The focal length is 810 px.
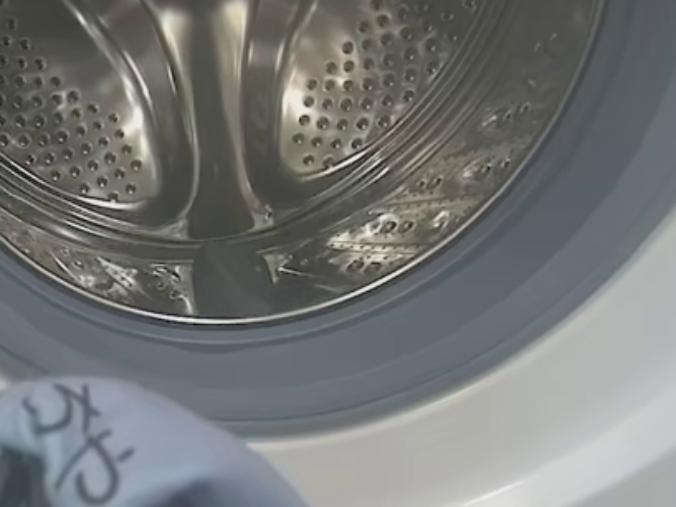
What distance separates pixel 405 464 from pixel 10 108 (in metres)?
0.424

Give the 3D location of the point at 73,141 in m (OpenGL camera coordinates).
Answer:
(-0.213, 0.094, -0.647)

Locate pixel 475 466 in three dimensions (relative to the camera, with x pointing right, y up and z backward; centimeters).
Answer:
(6.0, -9.9, -40.5)

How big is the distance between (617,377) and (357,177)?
13.70 inches

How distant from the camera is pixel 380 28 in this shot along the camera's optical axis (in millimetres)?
661

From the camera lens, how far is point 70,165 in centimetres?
65.7

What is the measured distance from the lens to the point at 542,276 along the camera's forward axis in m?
0.367

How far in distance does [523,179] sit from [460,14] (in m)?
0.291

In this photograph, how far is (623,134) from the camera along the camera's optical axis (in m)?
0.354

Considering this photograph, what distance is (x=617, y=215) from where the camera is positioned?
0.356 metres

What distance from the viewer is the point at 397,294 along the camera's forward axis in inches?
16.65

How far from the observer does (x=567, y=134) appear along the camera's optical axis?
38.9cm

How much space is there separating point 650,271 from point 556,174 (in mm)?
54

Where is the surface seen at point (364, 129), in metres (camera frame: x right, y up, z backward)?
(0.018, 0.100, -0.698)

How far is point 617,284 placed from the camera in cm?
37.7

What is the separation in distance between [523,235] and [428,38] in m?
0.320

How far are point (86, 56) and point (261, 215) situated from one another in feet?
0.661

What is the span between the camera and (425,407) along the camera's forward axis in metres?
0.386
